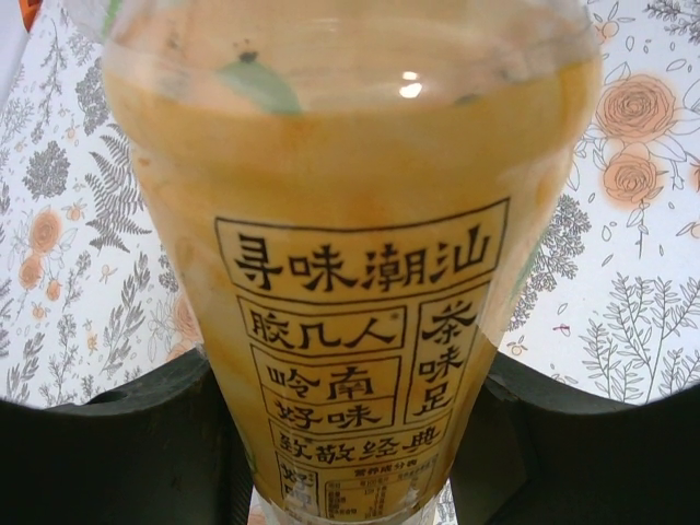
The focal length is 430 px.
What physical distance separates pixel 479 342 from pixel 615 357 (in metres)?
0.214

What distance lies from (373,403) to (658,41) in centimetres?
28.9

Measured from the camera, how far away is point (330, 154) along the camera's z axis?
1.73 inches

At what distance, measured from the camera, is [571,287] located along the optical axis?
0.246 meters

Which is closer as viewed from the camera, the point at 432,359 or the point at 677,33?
the point at 432,359

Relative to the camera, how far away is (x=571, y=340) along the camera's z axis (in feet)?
0.799

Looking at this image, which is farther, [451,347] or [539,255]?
[539,255]

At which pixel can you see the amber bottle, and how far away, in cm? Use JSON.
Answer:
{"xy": [350, 219], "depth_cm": 4.8}

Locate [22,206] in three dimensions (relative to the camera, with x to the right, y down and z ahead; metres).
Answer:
(-0.321, -0.057, 0.421)

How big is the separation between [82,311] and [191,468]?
1.196 feet

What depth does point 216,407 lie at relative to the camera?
8.8cm

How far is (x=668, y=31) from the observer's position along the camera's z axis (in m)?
0.242

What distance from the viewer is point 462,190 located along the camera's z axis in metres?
0.048

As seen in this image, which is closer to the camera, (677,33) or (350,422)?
(350,422)

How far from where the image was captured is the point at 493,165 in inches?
1.88

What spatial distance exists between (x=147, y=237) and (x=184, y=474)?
324 mm

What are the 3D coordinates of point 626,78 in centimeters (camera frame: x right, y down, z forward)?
(16.4, -10.8, 24.7)

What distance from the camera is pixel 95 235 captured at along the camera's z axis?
38.2 centimetres
